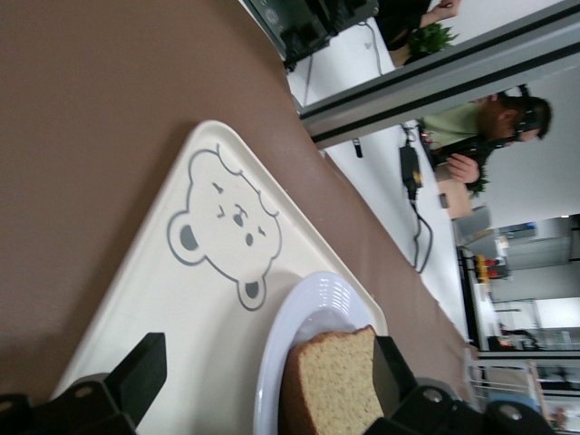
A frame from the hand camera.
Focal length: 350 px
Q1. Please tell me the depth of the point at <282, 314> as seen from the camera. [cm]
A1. 23.7 centimeters

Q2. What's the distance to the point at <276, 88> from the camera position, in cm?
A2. 36.5 centimeters

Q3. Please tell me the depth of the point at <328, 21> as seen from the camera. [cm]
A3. 39.6 centimeters

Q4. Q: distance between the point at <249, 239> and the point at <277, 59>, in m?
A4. 0.221 meters

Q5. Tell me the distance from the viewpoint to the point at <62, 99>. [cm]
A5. 17.5 centimeters

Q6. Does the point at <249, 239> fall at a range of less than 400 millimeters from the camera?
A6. yes

